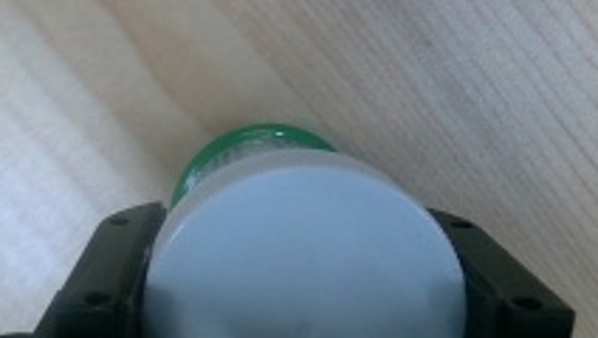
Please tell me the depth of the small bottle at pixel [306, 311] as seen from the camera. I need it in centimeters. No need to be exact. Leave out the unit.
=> 8
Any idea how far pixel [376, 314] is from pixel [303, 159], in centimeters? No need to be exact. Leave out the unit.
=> 2
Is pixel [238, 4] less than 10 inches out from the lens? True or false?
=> true
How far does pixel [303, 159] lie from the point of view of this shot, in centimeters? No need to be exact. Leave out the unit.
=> 8
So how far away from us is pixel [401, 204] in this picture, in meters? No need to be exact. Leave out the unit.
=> 0.08
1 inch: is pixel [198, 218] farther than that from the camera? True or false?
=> true
